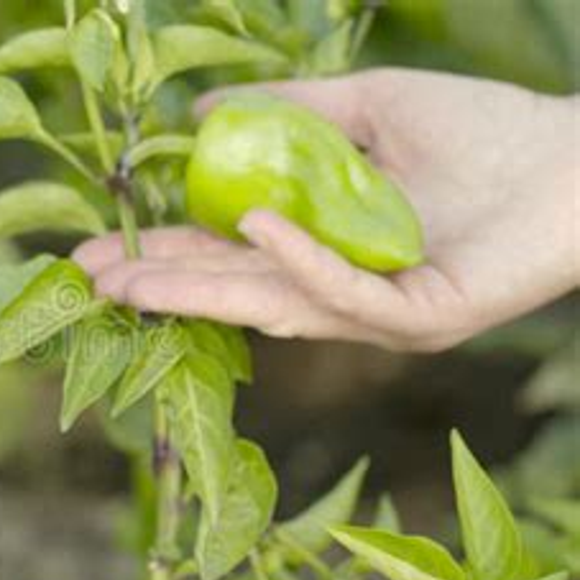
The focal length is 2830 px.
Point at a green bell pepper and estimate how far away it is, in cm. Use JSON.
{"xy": [300, 182], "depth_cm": 99.8}
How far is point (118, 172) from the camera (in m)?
0.98
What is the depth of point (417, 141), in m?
1.13
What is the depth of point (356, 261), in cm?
102.5
